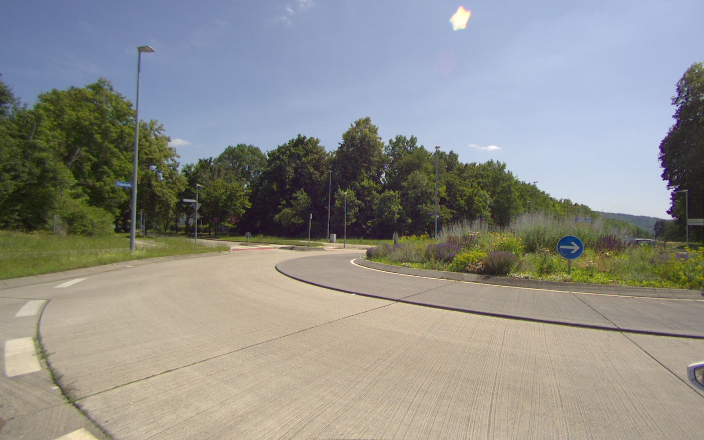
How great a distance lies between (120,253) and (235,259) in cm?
407

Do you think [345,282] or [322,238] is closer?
[345,282]

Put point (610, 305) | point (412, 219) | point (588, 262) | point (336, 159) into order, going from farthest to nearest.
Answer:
point (336, 159) → point (412, 219) → point (588, 262) → point (610, 305)

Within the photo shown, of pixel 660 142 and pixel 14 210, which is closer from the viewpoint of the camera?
pixel 14 210

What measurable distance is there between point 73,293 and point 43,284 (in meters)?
1.84

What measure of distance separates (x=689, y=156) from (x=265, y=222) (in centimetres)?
5900

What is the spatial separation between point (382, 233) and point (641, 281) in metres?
43.4

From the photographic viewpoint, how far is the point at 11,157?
19.8 m

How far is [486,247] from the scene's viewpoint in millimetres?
11375

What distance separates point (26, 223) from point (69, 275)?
16.6m

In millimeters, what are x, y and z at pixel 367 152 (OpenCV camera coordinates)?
(1973, -10627, 57214)

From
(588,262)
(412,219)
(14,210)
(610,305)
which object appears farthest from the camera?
(412,219)

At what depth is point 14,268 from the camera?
360 inches

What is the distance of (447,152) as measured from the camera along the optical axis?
68052 millimetres

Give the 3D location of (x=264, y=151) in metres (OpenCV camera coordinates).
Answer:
(-18.08, -13.81, 72.71)

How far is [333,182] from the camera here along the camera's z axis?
55.6m

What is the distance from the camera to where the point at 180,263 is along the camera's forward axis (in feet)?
41.9

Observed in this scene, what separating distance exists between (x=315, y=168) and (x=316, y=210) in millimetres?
9503

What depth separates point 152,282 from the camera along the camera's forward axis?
8.59 m

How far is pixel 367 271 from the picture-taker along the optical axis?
1024cm

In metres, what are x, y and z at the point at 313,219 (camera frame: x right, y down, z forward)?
(-6.07, -0.41, 53.54)

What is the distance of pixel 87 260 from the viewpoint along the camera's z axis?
38.0ft

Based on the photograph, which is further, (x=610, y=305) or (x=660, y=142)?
(x=660, y=142)
